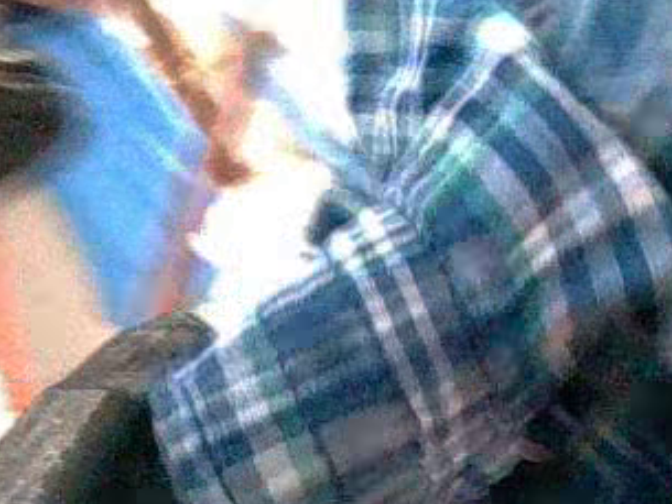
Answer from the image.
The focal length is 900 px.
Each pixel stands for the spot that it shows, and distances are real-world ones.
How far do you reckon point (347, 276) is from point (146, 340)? about 2.0 cm
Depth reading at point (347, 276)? about 6.8 cm
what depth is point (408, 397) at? about 6.7 cm
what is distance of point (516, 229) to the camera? about 6.7 cm
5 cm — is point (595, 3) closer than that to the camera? no
